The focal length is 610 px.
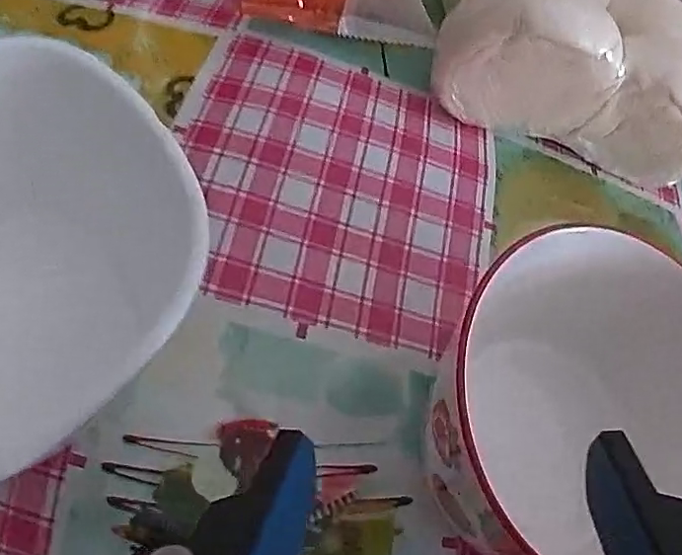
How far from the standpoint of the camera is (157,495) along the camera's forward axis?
0.16 meters

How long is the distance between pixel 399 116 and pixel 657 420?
156mm

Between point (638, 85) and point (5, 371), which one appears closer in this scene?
point (5, 371)

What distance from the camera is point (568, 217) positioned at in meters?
0.24

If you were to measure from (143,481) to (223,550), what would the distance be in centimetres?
8.9

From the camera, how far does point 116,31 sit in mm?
230

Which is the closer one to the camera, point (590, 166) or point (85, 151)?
point (85, 151)

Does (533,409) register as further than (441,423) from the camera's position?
Yes

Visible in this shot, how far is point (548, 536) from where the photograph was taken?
18.1 centimetres

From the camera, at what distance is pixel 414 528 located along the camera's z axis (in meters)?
0.17

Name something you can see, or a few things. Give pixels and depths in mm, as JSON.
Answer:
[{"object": "red-rimmed bowl", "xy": [607, 381], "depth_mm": 190}]

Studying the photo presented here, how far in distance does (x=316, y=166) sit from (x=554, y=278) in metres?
0.10

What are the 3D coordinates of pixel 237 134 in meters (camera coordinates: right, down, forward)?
(-0.040, -0.053, 0.220)

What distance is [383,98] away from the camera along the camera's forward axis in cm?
25.1

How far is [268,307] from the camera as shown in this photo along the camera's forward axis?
0.19 meters

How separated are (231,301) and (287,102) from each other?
0.289 feet

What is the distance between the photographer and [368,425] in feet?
0.61

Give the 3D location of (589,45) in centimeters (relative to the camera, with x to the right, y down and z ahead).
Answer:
(9.4, -9.1, 20.9)
